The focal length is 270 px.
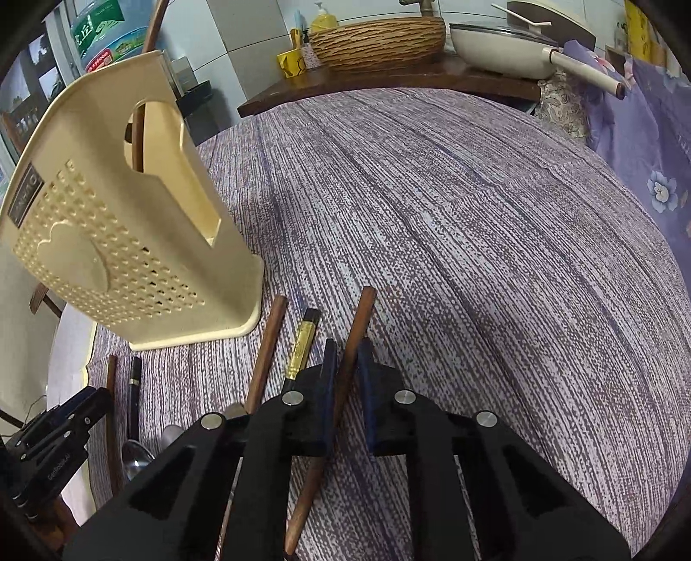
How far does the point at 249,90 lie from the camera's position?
2.083ft

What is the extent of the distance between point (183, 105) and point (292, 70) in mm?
422

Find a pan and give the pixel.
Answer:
(501, 43)

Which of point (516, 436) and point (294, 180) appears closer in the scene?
point (516, 436)

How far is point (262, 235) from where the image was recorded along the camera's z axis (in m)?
0.199

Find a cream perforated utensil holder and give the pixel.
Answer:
(108, 241)

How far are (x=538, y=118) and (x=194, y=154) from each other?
66.8cm

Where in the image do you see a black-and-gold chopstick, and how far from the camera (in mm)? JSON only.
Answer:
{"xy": [304, 340], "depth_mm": 135}

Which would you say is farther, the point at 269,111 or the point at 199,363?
the point at 269,111

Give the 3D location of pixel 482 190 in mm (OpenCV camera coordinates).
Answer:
(103, -67, 175)

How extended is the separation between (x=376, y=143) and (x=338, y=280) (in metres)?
0.172

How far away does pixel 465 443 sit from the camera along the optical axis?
61 millimetres

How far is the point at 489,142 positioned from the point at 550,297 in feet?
0.608

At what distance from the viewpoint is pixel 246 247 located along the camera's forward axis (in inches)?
6.40

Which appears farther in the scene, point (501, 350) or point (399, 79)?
point (399, 79)

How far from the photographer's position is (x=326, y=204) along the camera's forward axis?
0.669 feet

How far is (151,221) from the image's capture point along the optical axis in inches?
3.13

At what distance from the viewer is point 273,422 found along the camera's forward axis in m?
0.065

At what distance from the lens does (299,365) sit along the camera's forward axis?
0.128 meters

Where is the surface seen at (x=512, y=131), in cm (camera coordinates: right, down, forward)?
(19.4, -17.2, 22.9)

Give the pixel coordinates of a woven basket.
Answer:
(375, 39)
